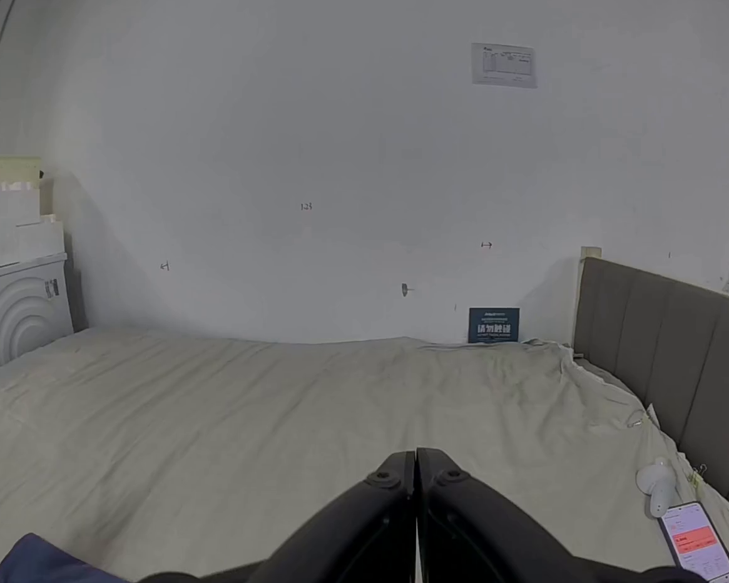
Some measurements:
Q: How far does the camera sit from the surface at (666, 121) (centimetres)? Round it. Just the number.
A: 89
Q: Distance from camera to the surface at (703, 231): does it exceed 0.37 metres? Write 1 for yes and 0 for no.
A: 1
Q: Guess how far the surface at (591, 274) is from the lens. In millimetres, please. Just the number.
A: 906
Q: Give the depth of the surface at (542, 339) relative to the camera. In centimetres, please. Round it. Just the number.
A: 114
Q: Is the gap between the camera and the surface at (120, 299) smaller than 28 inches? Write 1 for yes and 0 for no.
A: 0
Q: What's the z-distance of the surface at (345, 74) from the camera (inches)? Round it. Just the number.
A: 43
